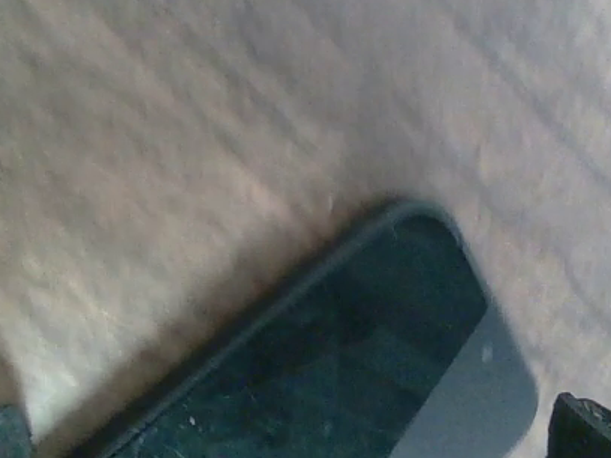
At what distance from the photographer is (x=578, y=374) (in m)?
0.165

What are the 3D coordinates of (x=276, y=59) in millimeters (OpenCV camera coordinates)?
(-5, -30, 104)

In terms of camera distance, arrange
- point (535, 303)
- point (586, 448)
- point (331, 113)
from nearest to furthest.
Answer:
point (586, 448), point (331, 113), point (535, 303)

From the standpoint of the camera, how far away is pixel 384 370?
122mm

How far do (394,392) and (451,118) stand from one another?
0.194ft

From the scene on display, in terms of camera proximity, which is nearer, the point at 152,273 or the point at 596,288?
the point at 152,273

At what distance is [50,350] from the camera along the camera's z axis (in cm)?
9.6

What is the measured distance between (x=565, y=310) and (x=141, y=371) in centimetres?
11.0

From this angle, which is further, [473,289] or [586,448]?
[473,289]

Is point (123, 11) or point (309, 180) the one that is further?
point (309, 180)

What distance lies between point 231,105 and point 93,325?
45 millimetres

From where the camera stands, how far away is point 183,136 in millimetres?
99

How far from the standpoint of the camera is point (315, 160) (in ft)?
0.367

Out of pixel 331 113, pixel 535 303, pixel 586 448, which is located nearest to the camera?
pixel 586 448

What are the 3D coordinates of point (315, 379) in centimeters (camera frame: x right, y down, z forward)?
(0.2, 2.9, 11.4)

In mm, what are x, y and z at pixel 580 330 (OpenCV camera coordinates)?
(74, 27, 161)

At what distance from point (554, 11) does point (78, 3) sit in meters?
0.103

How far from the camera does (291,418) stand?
0.373ft

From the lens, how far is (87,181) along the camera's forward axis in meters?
0.093

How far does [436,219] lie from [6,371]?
0.085 meters

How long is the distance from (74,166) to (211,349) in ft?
0.133

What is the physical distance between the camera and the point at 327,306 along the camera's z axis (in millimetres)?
112

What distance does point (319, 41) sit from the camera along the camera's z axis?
10.7cm
